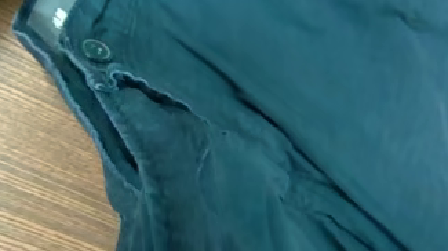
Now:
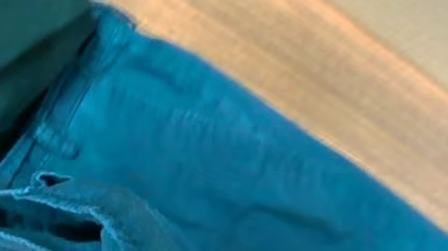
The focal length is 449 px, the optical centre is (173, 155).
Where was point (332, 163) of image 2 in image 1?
out of view
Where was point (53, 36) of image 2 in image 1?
out of view
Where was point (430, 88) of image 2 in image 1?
out of view
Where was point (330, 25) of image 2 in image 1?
out of view
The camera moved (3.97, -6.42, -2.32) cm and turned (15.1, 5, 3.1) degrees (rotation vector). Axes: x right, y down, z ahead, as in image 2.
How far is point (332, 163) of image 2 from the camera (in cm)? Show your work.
Match in image 1: out of view, so can't triangulate
Estimated depth ≈ 39.1 cm
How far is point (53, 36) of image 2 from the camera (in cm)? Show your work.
Match in image 1: out of view, so can't triangulate
Estimated depth ≈ 27.6 cm
